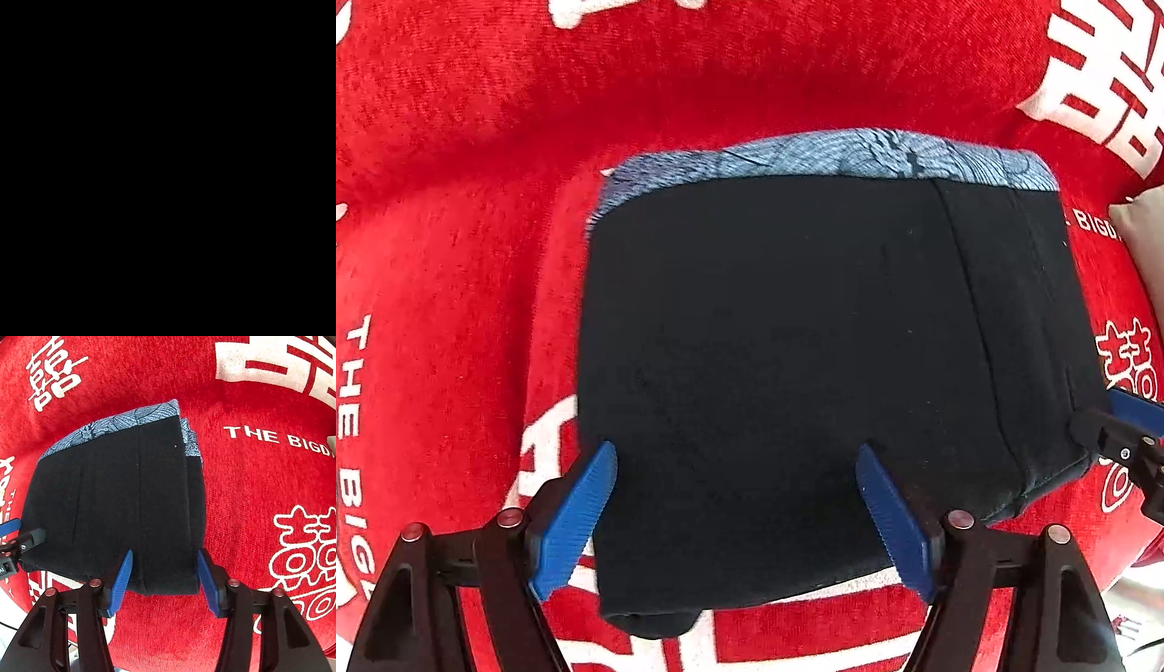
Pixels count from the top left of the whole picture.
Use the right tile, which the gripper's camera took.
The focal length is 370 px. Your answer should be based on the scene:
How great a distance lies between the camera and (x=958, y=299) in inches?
5.58

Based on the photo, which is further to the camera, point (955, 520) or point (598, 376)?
point (598, 376)

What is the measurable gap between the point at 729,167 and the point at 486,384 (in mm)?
205

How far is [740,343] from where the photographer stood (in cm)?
13.3

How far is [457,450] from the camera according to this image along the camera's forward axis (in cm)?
18.1

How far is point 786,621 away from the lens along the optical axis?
159 mm

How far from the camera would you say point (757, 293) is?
0.456ft

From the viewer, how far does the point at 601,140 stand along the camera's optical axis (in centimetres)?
24.2

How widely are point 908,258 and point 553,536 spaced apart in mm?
158

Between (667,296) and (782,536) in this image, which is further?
(667,296)

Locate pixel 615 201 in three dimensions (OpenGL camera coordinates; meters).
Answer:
(-0.060, 0.061, -0.153)

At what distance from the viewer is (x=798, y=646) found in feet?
0.51

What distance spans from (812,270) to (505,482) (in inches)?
8.76

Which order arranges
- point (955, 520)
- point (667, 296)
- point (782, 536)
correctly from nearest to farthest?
point (955, 520) → point (782, 536) → point (667, 296)

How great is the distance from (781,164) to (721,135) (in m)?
0.13

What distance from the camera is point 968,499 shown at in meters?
0.11

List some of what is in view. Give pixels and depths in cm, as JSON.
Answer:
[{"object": "red blanket", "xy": [460, 113], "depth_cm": 16.8}]

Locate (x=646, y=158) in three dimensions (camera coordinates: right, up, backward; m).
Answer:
(-0.049, 0.085, -0.159)
